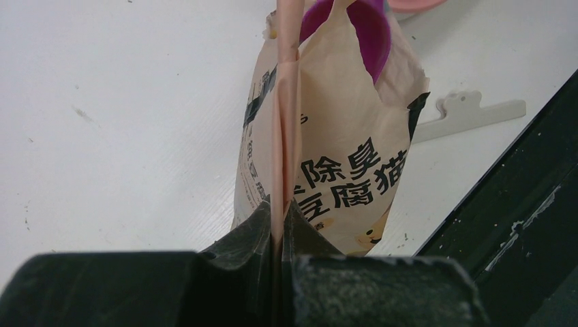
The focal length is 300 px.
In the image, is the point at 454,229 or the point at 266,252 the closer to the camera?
the point at 266,252

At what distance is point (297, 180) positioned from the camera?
178 millimetres

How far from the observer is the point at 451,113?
1.161 feet

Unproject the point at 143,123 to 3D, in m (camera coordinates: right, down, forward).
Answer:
(-0.191, -0.055, 0.376)

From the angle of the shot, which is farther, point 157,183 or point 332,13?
point 157,183

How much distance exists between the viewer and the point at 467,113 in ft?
1.162

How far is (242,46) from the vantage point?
37.9 centimetres

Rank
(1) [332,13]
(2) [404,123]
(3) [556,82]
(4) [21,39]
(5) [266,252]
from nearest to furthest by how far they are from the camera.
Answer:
(5) [266,252] < (1) [332,13] < (2) [404,123] < (3) [556,82] < (4) [21,39]

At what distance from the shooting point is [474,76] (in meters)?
0.363

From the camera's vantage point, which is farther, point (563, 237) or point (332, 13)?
point (563, 237)

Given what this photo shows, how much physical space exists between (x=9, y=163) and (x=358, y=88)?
0.463m

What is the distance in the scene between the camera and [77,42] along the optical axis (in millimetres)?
390

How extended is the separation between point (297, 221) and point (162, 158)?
12.41 inches

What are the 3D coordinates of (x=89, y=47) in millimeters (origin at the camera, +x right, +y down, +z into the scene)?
(-270, -159, 388)

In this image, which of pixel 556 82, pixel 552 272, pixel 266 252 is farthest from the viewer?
pixel 556 82

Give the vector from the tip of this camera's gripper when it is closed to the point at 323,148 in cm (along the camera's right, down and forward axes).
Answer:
(2.1, -2.6, 1.3)

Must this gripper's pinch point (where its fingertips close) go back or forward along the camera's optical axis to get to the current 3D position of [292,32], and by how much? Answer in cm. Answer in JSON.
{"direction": "back", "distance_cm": 5.1}

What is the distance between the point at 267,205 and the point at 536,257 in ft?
1.221

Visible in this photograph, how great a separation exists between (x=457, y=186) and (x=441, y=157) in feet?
0.128

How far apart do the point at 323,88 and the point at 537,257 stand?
0.362m

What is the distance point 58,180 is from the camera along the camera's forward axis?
1.229 feet

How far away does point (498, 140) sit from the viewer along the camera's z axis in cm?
35.5

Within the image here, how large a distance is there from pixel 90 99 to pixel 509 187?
53.5 cm

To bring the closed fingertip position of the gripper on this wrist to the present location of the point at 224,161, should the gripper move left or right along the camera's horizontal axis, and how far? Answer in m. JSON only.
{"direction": "left", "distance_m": 0.080}

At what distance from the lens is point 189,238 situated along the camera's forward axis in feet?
1.183

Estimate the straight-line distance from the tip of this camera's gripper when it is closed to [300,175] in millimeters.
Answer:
29

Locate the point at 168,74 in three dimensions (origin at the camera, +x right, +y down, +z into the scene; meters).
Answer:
(-0.161, -0.119, 0.380)
